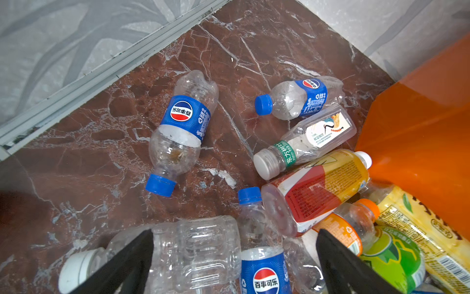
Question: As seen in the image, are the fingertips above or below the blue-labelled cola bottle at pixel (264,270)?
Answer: The fingertips appear above the blue-labelled cola bottle at pixel (264,270) in the image.

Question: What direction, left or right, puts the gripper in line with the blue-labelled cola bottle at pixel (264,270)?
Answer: Looks like right.

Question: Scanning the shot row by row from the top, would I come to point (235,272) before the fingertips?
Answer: No.

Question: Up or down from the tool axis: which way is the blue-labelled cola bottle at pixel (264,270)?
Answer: Move down.

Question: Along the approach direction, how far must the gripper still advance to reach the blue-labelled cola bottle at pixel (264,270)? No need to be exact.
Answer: Looks like 0.04 m.

